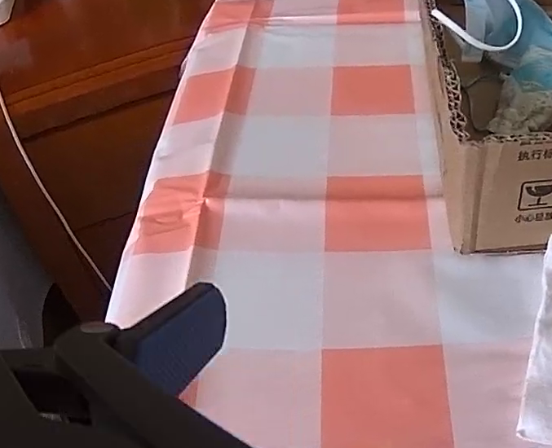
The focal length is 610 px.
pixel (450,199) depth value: 0.296 m
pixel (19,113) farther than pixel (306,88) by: 0.164 m
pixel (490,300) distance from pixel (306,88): 0.205 m
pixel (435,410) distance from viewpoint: 0.251 m
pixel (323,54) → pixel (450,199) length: 0.192 m
